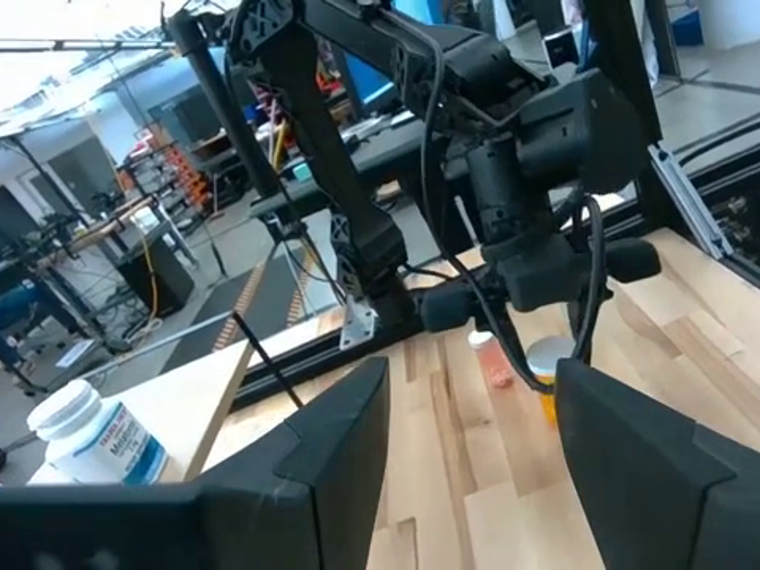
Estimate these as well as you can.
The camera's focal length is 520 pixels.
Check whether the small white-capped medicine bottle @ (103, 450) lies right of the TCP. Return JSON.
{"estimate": false}
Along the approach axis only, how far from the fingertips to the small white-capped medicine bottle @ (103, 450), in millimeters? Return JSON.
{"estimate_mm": 176}
